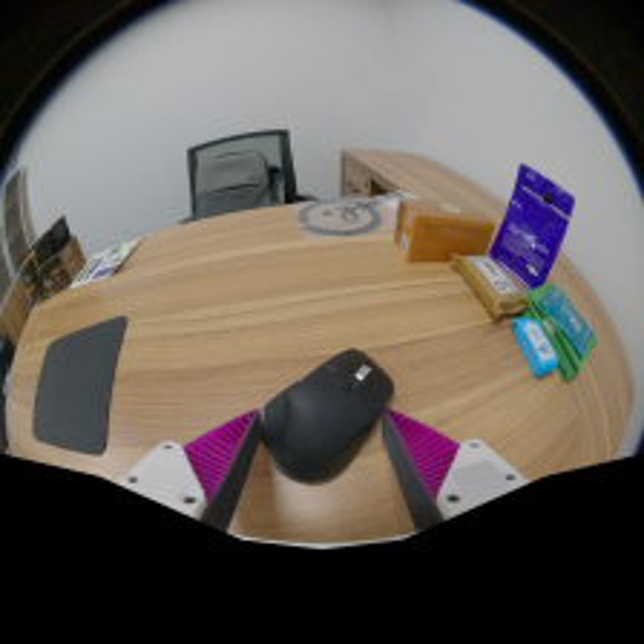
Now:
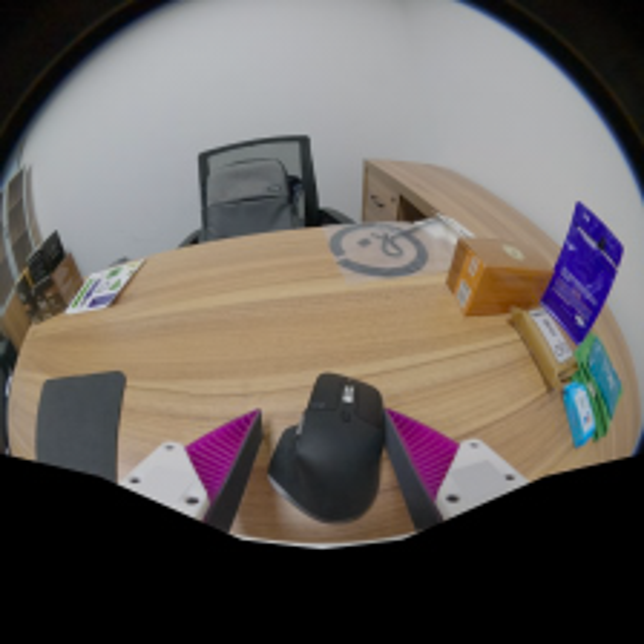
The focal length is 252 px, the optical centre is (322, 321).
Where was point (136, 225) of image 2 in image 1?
[127, 219]
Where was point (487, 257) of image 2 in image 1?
[421, 210]
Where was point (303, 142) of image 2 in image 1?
[283, 136]
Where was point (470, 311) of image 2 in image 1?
[412, 257]
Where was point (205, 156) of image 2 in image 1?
[194, 151]
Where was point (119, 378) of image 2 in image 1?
[121, 321]
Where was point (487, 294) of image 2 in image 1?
[425, 241]
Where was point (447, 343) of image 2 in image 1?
[388, 279]
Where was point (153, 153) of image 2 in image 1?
[144, 150]
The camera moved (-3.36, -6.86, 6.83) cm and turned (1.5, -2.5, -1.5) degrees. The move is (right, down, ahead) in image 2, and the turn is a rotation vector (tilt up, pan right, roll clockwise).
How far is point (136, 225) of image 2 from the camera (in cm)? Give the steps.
In image 1: (127, 219)
Lens distortion: too large to triangulate
Depth ≈ 129.3 cm
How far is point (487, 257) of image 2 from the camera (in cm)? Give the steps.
In image 1: (421, 210)
Lens distortion: too large to triangulate
Depth ≈ 23.4 cm
